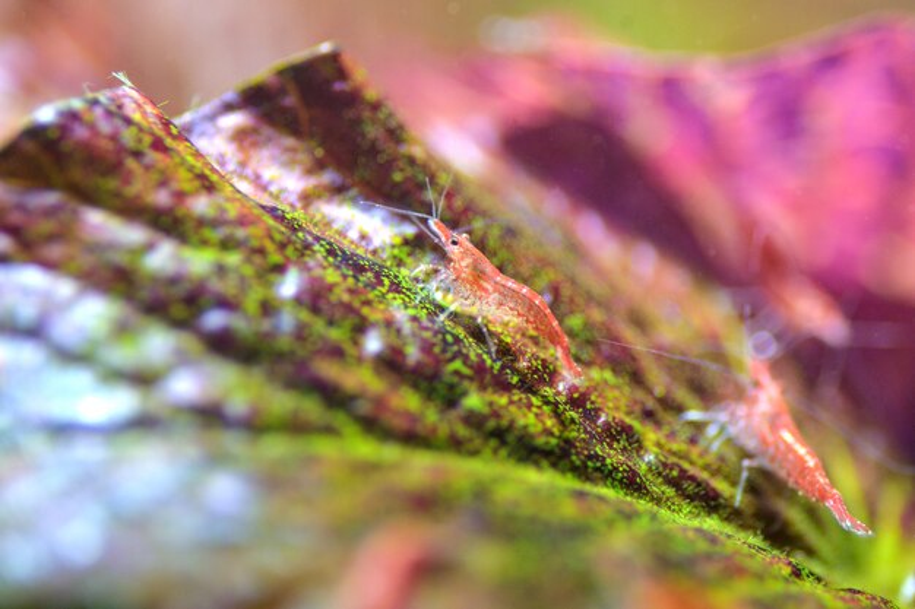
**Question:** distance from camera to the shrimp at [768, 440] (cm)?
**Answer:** It's 8.0 cm away.

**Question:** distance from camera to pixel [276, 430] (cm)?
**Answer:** It's 4.6 cm away.

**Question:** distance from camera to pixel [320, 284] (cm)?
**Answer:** It's 5.2 cm away.

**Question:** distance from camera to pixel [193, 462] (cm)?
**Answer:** It's 4.4 cm away.

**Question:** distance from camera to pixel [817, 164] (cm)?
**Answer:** It's 8.6 cm away.

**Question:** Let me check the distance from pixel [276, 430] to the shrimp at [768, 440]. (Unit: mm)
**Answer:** I'd say 50 mm.

